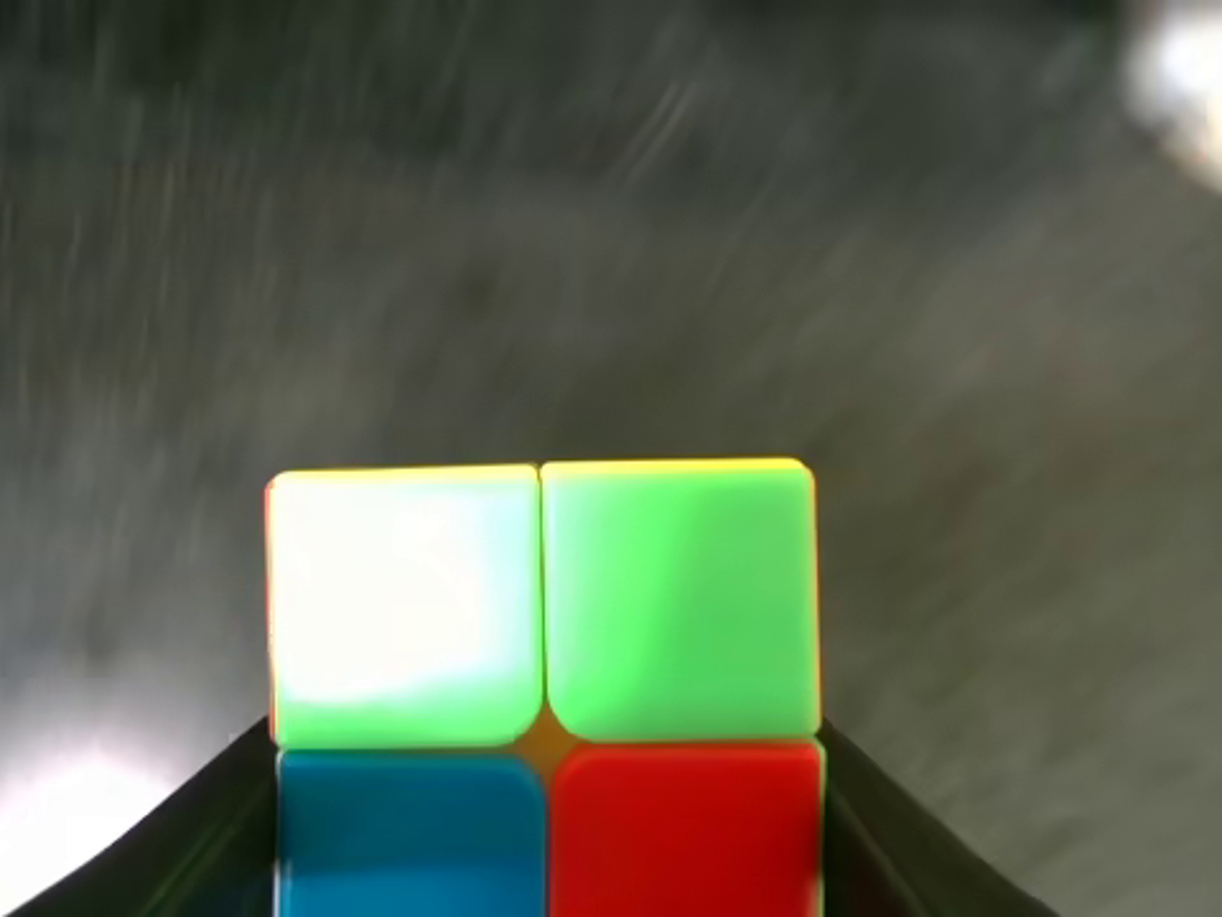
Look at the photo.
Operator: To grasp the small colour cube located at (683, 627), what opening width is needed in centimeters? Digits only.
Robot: 2.5
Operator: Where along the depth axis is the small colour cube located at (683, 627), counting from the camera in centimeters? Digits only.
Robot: 7.8
